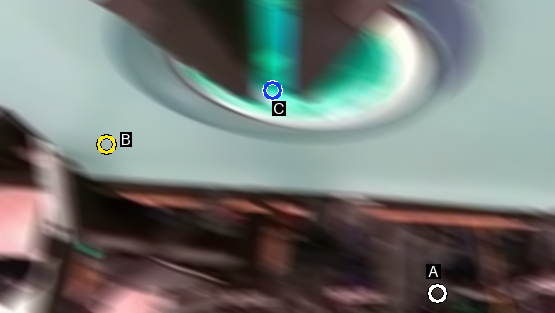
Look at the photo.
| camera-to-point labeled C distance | 43.2 cm |
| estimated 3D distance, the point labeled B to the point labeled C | 33.1 cm |
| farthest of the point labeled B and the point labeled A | the point labeled A |
